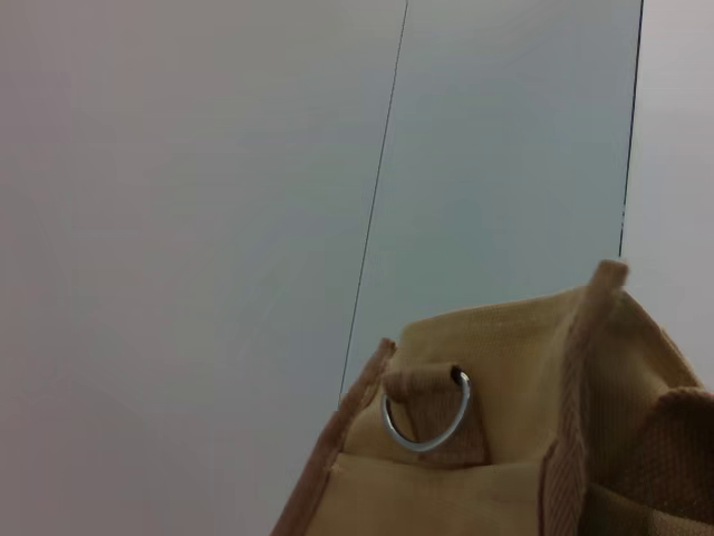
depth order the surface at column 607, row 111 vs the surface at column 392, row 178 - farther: The surface at column 607, row 111.
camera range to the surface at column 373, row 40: 57 cm.
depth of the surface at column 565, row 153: 65 cm.
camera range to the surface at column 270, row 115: 52 cm.
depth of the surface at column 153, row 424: 45 cm.
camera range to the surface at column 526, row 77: 63 cm.
